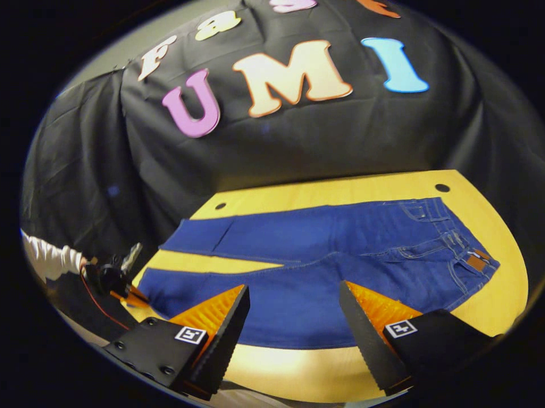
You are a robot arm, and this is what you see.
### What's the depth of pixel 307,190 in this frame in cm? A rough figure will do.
65 centimetres.

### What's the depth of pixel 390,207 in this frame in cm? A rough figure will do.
41 centimetres.

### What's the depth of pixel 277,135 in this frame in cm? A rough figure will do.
63 centimetres.

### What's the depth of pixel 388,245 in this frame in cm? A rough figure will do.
32 centimetres.

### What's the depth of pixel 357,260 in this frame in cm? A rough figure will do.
32 centimetres.

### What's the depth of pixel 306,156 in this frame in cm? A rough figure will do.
65 centimetres.

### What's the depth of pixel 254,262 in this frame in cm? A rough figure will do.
43 centimetres.

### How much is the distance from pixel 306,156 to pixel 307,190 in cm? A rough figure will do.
15 centimetres.

